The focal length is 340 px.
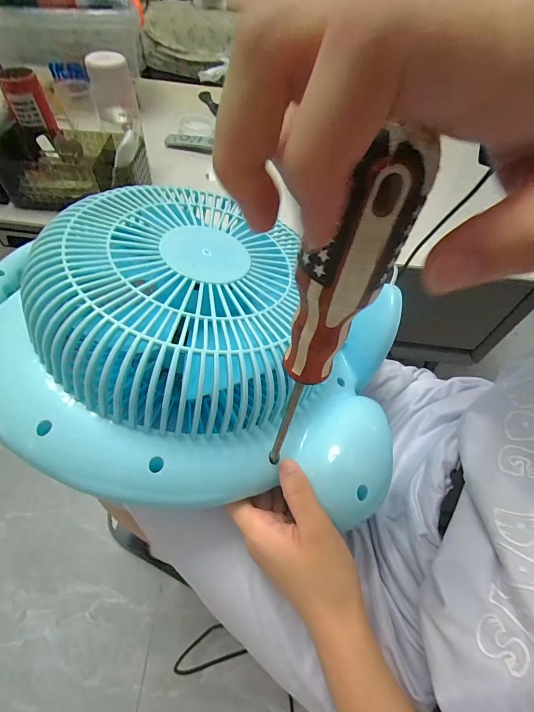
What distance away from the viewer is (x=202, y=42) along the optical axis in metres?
1.339

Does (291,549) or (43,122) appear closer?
(291,549)

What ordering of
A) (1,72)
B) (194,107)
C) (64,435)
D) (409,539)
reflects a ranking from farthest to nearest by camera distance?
(194,107)
(1,72)
(409,539)
(64,435)

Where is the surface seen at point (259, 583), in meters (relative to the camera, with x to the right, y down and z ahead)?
(-0.007, 0.190, 0.285)

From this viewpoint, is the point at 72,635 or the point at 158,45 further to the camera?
the point at 158,45

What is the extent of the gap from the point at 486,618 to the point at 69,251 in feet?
1.225

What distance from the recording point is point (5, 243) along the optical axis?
66.5 centimetres

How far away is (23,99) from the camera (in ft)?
1.917

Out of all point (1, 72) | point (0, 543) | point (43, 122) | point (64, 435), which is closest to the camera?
point (64, 435)

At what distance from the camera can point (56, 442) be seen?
233 mm

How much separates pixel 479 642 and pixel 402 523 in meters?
0.090

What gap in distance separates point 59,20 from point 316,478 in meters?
1.017

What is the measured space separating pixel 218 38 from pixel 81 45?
32.27 inches

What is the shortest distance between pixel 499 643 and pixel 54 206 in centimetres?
80.7

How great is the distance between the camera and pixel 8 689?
576mm

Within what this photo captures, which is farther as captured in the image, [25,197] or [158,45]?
[158,45]

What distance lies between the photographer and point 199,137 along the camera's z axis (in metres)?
0.773

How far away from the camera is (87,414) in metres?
0.240

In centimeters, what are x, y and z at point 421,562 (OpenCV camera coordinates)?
(11.9, 15.9, 26.2)

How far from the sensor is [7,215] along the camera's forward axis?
23.77 inches

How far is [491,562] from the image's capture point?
0.227 m

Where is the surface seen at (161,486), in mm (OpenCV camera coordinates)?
(-73, 91, 238)

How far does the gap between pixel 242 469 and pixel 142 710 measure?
614 mm
